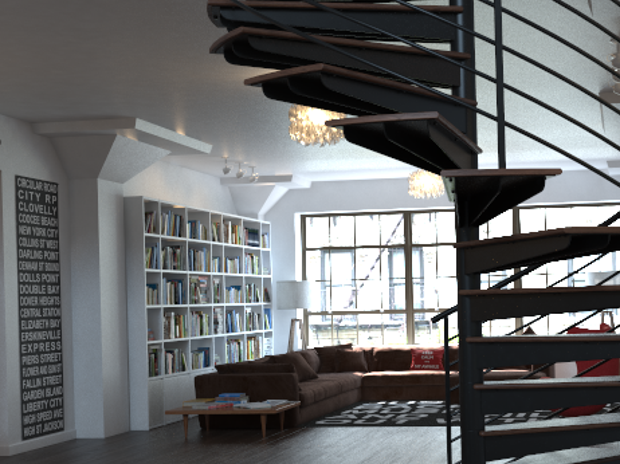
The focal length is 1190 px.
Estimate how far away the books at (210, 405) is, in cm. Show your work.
Edge pixels: (186, 405), (233, 403)
Actual span ~ 45.8 cm
Apparent span = sqrt((233 - 186)**2 + (405 - 403)**2) = 47 px
Distance from the camera = focal length * actual span / apparent span = 1190 * 45.8 / 47 = 1159.6 cm
